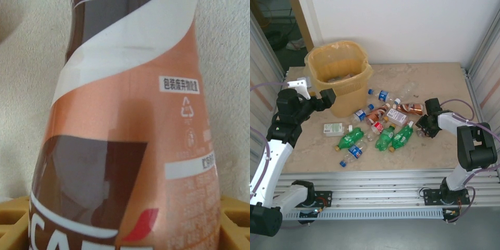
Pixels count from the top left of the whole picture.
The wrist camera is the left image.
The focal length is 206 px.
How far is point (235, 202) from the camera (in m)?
0.07
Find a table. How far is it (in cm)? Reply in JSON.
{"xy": [3, 105], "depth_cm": 10.8}
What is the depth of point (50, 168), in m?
0.05
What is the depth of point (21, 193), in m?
0.12
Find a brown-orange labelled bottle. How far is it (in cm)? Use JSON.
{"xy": [129, 130], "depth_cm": 5.1}
